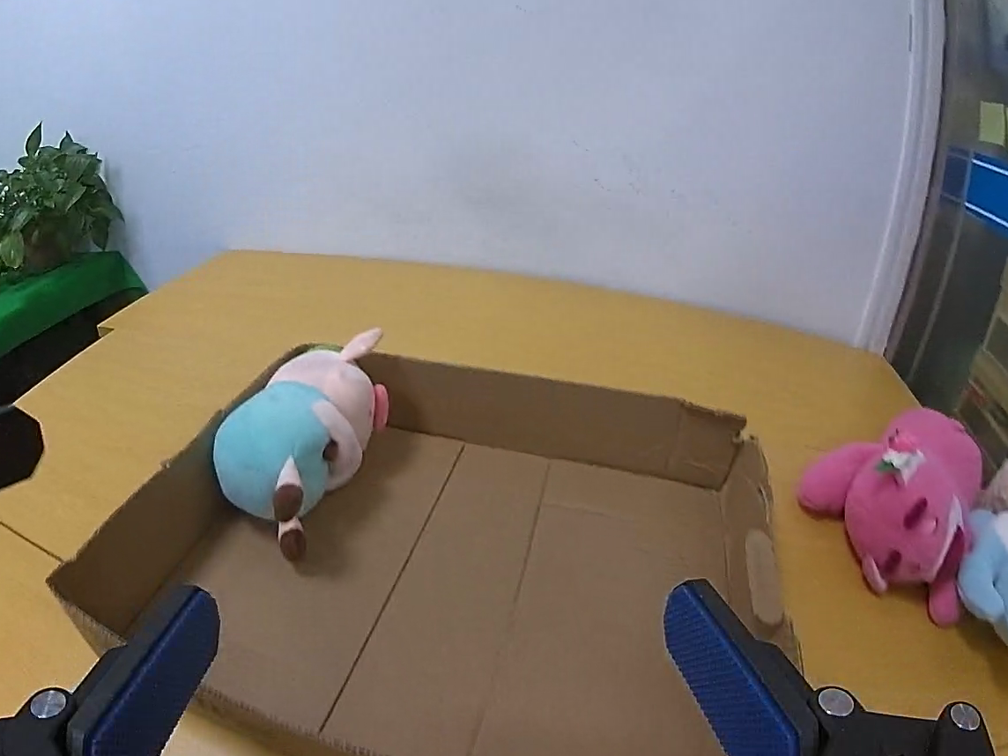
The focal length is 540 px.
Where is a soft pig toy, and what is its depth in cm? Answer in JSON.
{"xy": [306, 441], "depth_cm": 38.3}
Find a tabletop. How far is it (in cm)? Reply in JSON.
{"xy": [527, 320], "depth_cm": 76.6}
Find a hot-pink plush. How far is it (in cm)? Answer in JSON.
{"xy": [896, 502], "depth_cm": 33.2}
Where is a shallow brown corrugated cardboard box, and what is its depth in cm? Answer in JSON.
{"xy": [439, 610], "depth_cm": 36.5}
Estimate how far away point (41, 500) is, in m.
0.43
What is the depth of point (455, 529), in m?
0.43
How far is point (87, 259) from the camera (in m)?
1.08
